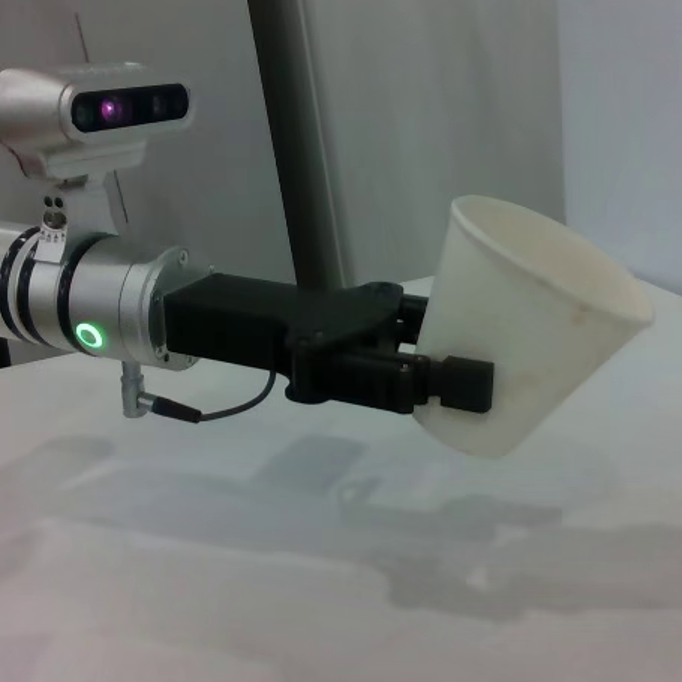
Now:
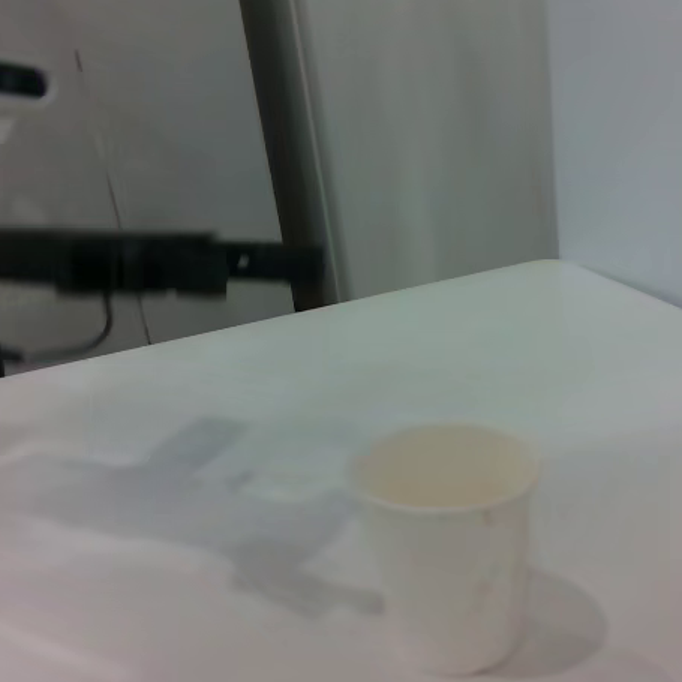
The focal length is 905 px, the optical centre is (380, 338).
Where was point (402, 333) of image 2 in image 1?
hidden
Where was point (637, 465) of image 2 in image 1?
[645, 455]
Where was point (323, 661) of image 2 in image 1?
[330, 647]
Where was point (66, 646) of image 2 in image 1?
[74, 632]
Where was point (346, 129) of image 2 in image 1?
[353, 122]
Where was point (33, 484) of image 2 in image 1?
[40, 472]
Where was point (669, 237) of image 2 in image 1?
[677, 229]
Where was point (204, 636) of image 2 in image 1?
[211, 622]
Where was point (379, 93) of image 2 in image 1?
[386, 86]
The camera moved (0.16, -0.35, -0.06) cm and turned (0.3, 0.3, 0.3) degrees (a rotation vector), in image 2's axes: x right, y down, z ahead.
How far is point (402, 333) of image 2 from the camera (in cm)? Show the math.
In image 1: hidden, so can't triangulate
Estimated depth ≈ 72.2 cm
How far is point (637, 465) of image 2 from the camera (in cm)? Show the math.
In image 1: (645, 455)
Lens distortion: small
Without the rotation = (645, 455) rotated by (-0.3, -0.3, -0.3) degrees = (641, 458)
Shift in y = 458 − 465 = -7 px, too small to triangulate
Estimated depth ≈ 49.6 cm
